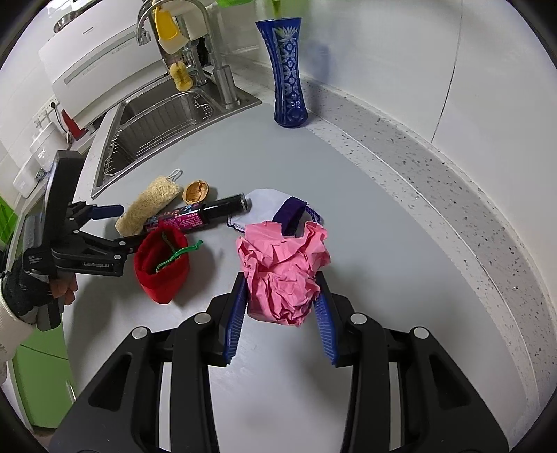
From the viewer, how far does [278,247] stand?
118 millimetres

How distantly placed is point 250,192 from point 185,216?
0.076 metres

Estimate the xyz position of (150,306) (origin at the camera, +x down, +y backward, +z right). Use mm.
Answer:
(86, -188, -137)

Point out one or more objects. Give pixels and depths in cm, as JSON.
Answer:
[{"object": "crumpled pink paper ball", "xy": [284, 268], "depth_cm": 11.2}, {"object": "blue patterned vase", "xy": [287, 73], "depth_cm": 24.2}, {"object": "grey counter", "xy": [366, 216], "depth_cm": 21.4}]

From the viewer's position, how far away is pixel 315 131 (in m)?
0.303

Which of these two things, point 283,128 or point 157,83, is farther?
point 157,83

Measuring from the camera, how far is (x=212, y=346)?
6.4 centimetres

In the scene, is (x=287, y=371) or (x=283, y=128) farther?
(x=283, y=128)

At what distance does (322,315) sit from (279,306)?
0.076ft

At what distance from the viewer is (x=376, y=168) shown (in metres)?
0.249

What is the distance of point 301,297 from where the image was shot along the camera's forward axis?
10.0cm

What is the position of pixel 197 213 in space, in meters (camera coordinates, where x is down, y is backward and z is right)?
(-0.013, -0.213, -0.085)

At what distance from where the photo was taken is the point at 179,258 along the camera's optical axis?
6.79 inches

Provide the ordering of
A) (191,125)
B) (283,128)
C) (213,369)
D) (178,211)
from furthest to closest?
(191,125) > (283,128) > (178,211) > (213,369)

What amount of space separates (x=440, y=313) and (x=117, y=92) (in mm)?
1271

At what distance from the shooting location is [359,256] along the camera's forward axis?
193 millimetres

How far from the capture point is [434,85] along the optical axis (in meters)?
0.131

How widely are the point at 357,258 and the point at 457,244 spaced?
0.127 metres
